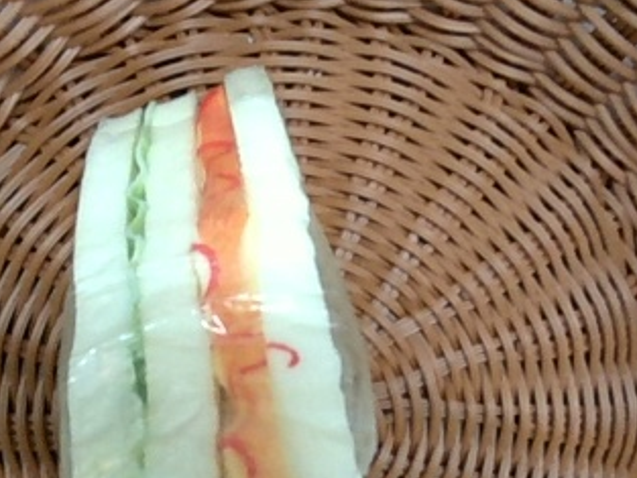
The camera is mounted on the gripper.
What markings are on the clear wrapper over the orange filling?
Red curved marks
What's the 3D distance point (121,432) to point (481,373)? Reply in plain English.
The 3D distance between point (121,432) and point (481,373) comes to 4.8 in.
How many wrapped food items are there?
One
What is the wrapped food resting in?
A brown woven basket
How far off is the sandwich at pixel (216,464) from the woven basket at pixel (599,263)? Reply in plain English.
The 3D distance between the woven basket at pixel (599,263) and the sandwich at pixel (216,464) comes to 5.6 in.
